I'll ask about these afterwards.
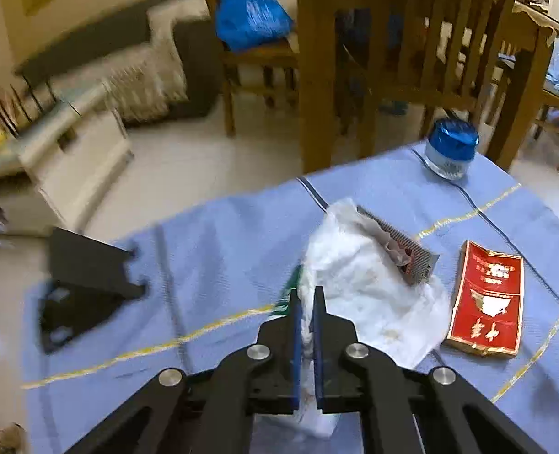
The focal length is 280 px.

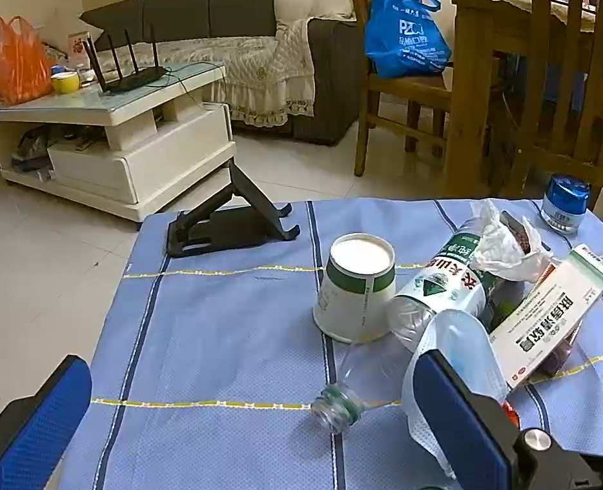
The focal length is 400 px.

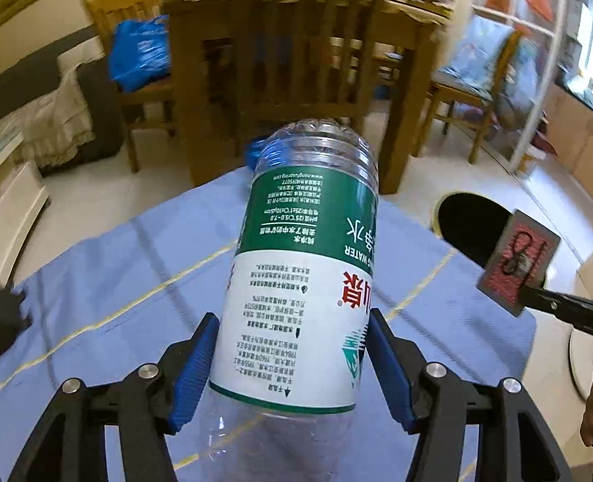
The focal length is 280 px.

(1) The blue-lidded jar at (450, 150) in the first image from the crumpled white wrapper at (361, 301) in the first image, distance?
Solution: ~0.238 meters
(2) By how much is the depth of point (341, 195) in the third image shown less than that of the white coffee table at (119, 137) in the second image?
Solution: 1.044 meters
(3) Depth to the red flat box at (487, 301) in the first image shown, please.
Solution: ~0.170 meters
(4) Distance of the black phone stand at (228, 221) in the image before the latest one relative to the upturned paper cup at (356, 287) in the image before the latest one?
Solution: ~0.218 meters
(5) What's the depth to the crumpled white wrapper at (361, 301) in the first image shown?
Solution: ~0.137 meters
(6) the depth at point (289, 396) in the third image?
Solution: ~0.076 meters
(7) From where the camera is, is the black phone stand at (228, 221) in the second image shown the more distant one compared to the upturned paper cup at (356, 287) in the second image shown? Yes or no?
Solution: yes
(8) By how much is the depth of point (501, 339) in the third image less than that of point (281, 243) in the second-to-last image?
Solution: 0.214 meters
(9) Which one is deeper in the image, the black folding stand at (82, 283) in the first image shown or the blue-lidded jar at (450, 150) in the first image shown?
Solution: the blue-lidded jar
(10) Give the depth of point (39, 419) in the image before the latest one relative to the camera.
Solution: ~0.070 meters
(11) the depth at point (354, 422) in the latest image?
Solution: ~0.179 meters
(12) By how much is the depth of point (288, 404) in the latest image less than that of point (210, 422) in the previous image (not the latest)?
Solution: 0.187 meters
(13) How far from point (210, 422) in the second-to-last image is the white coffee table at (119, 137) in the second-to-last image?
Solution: ~1.130 meters
